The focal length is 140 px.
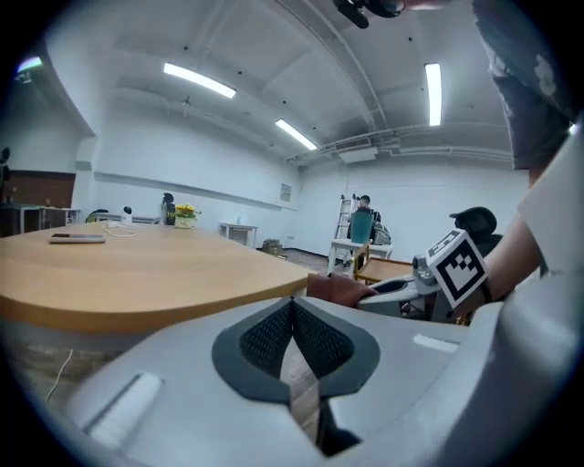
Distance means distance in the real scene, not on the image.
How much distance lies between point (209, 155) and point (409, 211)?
4802mm

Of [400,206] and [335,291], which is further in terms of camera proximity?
[400,206]

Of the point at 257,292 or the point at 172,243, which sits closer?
the point at 257,292

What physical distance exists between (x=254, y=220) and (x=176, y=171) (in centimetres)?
229.6

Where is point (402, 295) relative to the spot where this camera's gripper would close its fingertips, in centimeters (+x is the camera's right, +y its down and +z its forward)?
(13.7, 3.0, 2.9)

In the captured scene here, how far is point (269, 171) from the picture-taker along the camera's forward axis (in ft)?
12.892

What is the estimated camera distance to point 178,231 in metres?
0.674

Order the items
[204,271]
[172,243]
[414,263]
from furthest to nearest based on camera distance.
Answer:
[172,243] → [204,271] → [414,263]

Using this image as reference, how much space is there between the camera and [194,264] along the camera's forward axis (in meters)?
0.240

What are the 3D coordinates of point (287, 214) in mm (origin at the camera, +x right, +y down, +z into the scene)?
(-83, -546, 4723)

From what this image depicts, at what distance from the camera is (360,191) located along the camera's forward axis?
3425mm

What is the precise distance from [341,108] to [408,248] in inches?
135.71

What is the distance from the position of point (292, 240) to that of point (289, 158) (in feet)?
9.217

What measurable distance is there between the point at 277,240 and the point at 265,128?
3.229m

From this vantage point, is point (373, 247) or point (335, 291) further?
point (373, 247)

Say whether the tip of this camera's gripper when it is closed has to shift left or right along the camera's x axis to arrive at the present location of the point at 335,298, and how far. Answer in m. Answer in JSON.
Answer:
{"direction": "right", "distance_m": 0.060}

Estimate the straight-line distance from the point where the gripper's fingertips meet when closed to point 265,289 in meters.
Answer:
0.103

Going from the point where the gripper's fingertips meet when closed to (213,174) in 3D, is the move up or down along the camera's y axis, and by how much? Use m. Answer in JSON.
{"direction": "up", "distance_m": 1.365}

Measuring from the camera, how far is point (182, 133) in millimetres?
2138

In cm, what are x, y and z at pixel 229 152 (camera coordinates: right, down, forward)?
(-151.1, -194.0, 300.3)

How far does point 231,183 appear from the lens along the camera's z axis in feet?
10.503

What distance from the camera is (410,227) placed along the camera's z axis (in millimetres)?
2586

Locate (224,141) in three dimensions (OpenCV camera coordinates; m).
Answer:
(-1.606, -2.188, 2.863)

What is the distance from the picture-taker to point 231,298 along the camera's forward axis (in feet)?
0.512

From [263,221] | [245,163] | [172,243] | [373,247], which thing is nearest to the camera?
[172,243]

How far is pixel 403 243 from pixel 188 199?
4991 mm

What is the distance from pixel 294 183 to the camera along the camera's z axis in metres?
4.716
